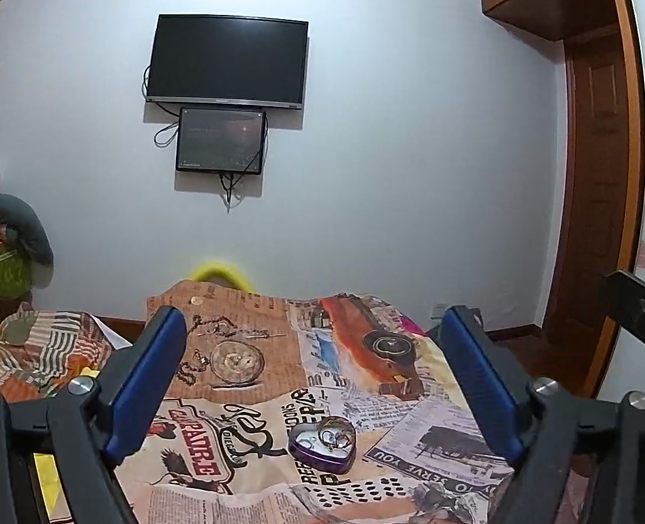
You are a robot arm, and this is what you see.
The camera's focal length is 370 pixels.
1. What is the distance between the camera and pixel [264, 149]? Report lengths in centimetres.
Estimated at 155.5 cm.
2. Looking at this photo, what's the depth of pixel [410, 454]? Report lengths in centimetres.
Roughly 49.6 cm.
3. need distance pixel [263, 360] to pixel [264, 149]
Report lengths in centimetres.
Just about 102.8 cm.
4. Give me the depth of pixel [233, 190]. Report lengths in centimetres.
Its depth is about 163.1 cm.
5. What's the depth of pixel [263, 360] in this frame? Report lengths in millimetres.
I'd estimate 843 mm.
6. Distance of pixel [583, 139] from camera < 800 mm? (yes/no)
no
